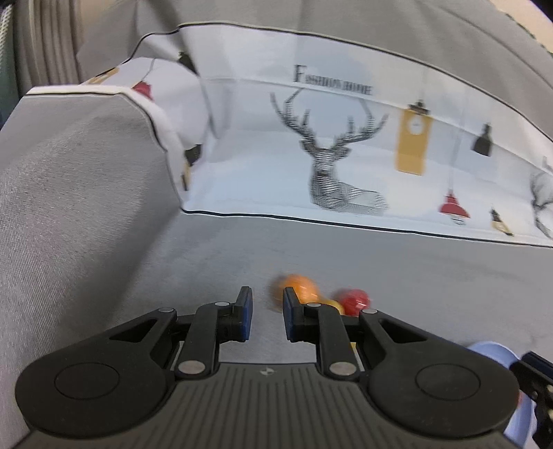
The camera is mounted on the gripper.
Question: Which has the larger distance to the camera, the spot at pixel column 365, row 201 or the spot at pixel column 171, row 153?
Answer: The spot at pixel column 365, row 201 is the more distant one.

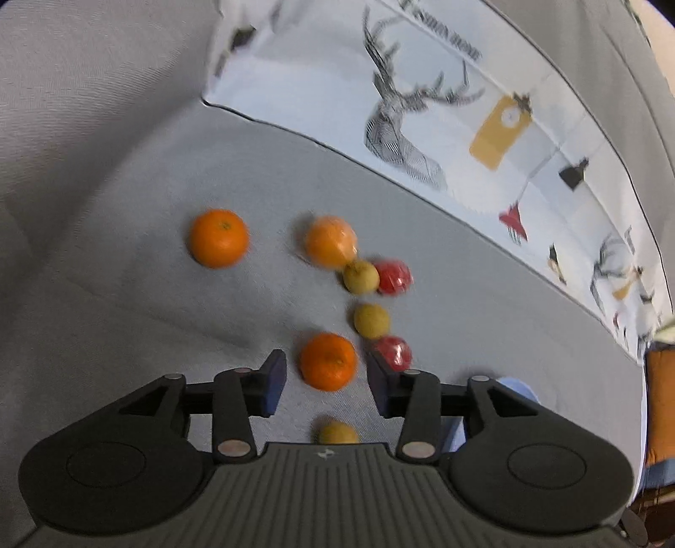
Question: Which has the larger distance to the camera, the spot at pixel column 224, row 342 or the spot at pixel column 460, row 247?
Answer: The spot at pixel column 460, row 247 is the more distant one.

